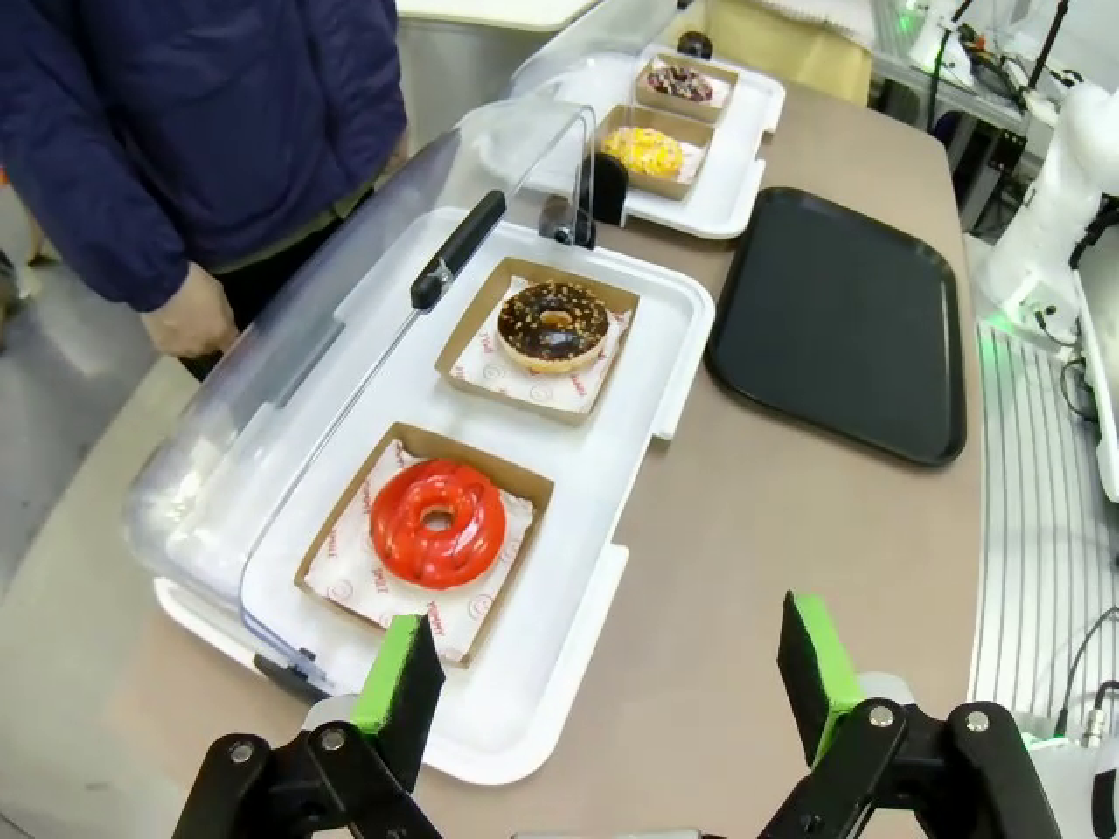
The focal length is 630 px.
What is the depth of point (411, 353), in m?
0.53
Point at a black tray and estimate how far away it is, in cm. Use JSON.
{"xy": [836, 322], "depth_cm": 59.1}
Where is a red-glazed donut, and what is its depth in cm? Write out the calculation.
Pixel: (429, 558)
Opposite edges: (371, 524), (504, 524)
Size in pixels = 504 − 371 = 133 px
Real size ≈ 8.9 cm
Depth = focal length × real size / size in pixels = 630 × 8.9 / 133 = 42.2 cm
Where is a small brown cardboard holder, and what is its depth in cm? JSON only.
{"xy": [514, 479], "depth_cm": 44.3}
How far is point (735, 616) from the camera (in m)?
0.42
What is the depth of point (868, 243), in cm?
67.1
